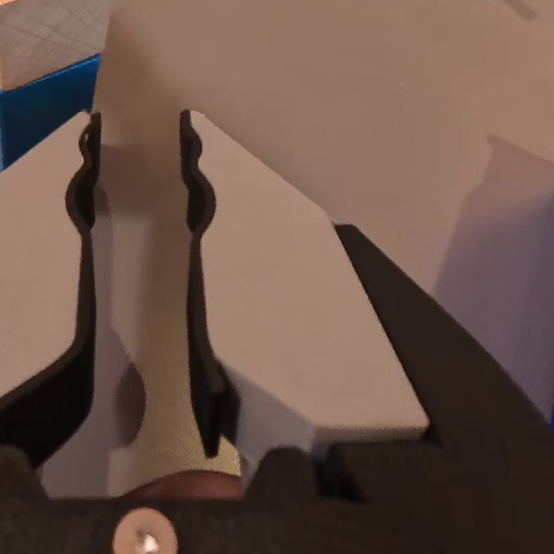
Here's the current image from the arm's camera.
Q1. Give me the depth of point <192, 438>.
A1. Relative to the camera, point <192, 438> sits at a depth of 17.0 centimeters.

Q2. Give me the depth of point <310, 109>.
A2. Relative to the camera, point <310, 109> sits at a depth of 22.6 centimeters.

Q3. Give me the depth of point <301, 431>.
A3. Relative to the camera, point <301, 431> sits at a depth of 7.1 centimeters.

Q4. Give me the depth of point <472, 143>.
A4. Relative to the camera, point <472, 143> sits at a depth of 25.2 centimeters.

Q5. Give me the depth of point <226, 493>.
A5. Relative to the camera, point <226, 493> sits at a depth of 16.7 centimeters.

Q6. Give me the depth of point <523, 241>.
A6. Relative to the camera, point <523, 241> sits at a depth of 24.3 centimeters.

